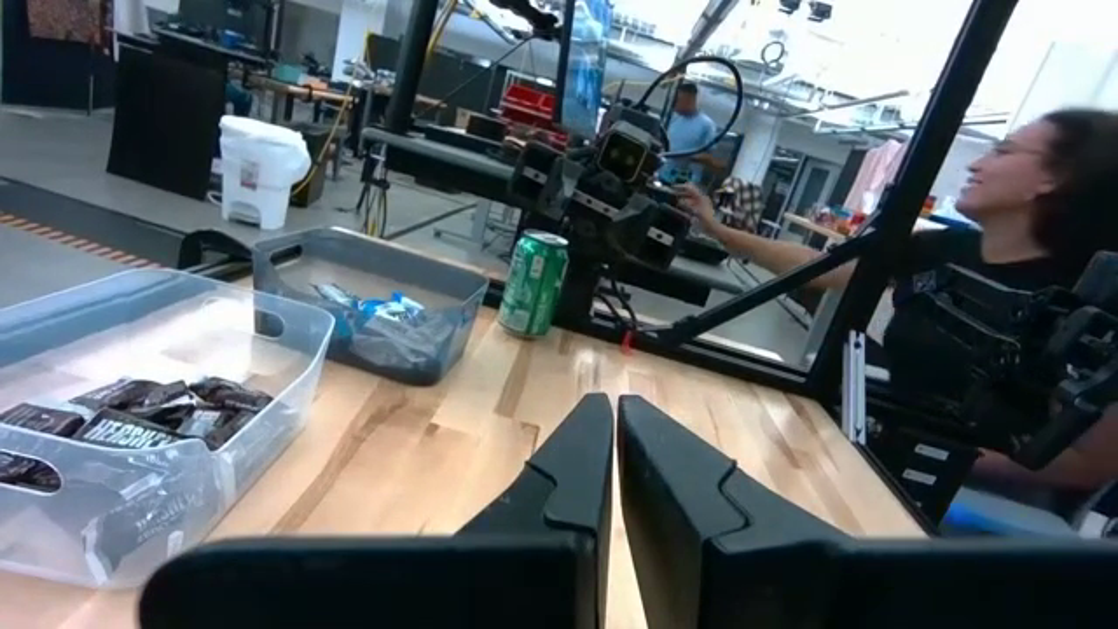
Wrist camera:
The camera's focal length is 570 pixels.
[request] What's the end-to-end length of the green drink can? Answer in a sentence.
[reply] The physical length of the green drink can comes to roughly 5.0 inches.
[request] How far should the jaws open to grab the green drink can? Answer in a sentence.
[reply] Measured across, the green drink can comes to 2.4 inches.
